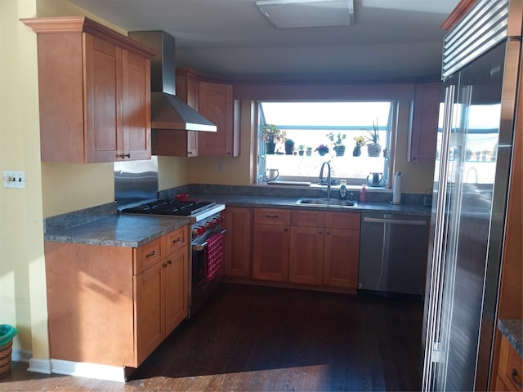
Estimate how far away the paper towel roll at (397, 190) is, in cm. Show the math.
Edges: (398, 171), (396, 204)
True size ≈ 35.5 cm
Size in the image = sqrt((398 - 396)^2 + (204 - 171)^2) = 33 px
Focal length ≈ 410 px
Depth = focal length * true size / size in the image = 410 * 35.5 / 33 = 441.1 cm
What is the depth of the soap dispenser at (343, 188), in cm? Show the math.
Edges: (342, 179), (342, 199)
True size ≈ 21.6 cm
Size in the image = 199 - 179 = 20 px
Depth = focal length * true size / size in the image = 410 * 21.6 / 20 = 442.8 cm
